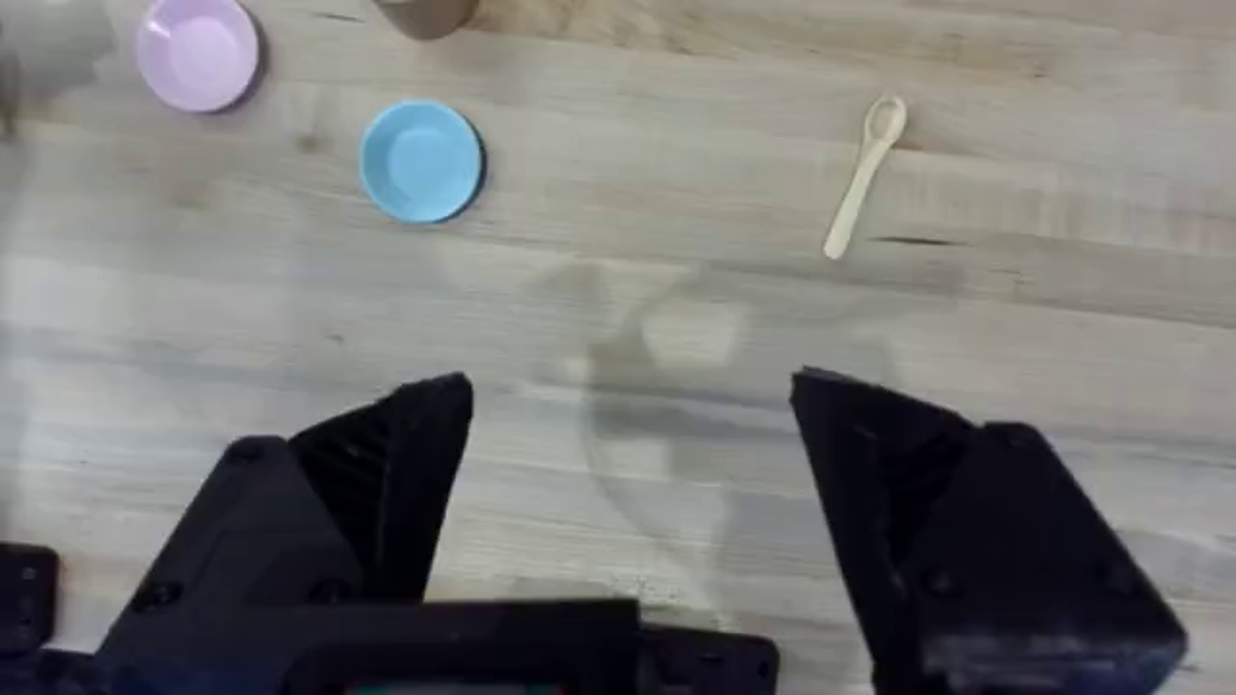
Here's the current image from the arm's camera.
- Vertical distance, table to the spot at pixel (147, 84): 0.0 centimeters
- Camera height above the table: 47.0 centimeters
